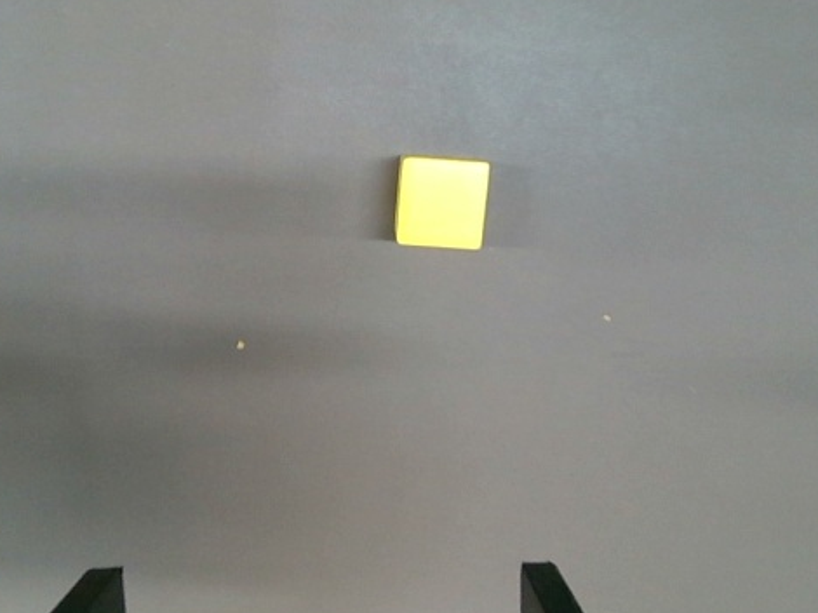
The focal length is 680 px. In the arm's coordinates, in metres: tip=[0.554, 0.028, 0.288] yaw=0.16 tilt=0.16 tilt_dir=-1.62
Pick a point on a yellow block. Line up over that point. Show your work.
Yellow block: pixel (442, 190)
Spot straight below the gripper: (360, 304)
Gap right in the picture: about 0.048 m
Gap up in the picture: about 0.075 m
Picture right, in the arm's axes = (cos(yaw), sin(yaw)) = (cos(0.16), sin(0.16)) = (0.987, 0.159)
Picture up, in the arm's axes = (-sin(yaw), cos(yaw)) = (-0.159, 0.987)
Move = gap right * picture right + gap up * picture up = 0.048 * (0.987, 0.159) + 0.075 * (-0.159, 0.987) = (0.035, 0.082) m
Target = tip + move = (0.554, 0.028) + (0.035, 0.082) = (0.589, 0.110) m
Length of the move = sqrt(0.035^2 + 0.082^2) = 0.089 m
Lined up to begin with (within 0.02 m)? 0.089 >= 0.02, so no
